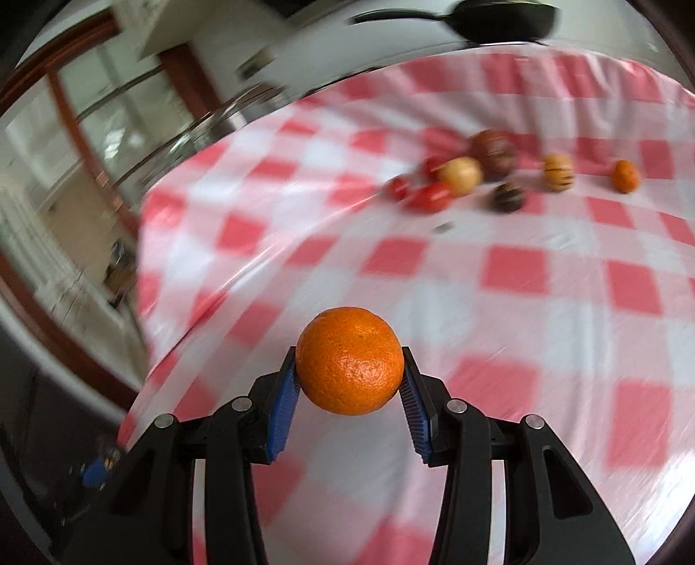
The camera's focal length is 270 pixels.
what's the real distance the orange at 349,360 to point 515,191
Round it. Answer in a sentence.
The Euclidean distance from the orange at 349,360 to point 515,191 measures 24 cm.
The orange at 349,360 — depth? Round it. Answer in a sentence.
The range from the camera to the orange at 349,360 is 9 cm.
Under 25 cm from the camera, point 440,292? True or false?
true
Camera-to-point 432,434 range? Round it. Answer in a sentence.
The depth of point 432,434 is 7 cm.
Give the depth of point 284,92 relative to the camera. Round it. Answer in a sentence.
Along the camera's viewing axis, point 284,92 is 84 cm out.
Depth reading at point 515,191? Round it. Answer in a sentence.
From where the picture was taken, point 515,191 is about 22 cm away.
